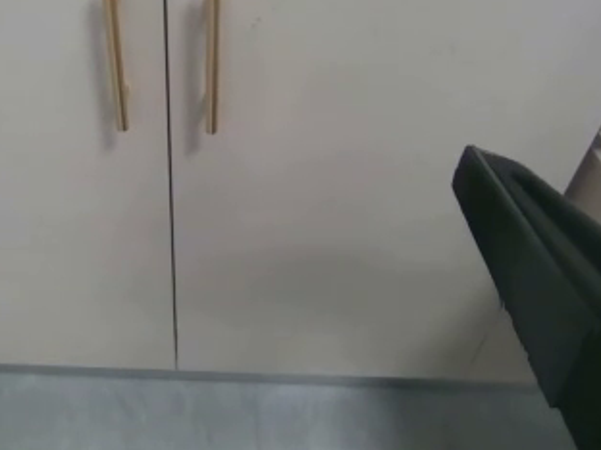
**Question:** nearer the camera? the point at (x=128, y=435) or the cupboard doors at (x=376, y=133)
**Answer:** cupboard doors at (x=376, y=133)

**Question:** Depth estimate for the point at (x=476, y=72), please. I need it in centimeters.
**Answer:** 49.7

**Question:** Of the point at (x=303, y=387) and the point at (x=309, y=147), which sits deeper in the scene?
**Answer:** point at (x=303, y=387)

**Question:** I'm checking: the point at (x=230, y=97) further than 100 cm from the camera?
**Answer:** No

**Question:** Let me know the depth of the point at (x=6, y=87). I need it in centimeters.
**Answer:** 45.5

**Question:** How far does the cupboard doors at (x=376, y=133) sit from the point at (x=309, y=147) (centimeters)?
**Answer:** 5.4

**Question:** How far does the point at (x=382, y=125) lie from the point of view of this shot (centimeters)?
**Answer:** 52.1

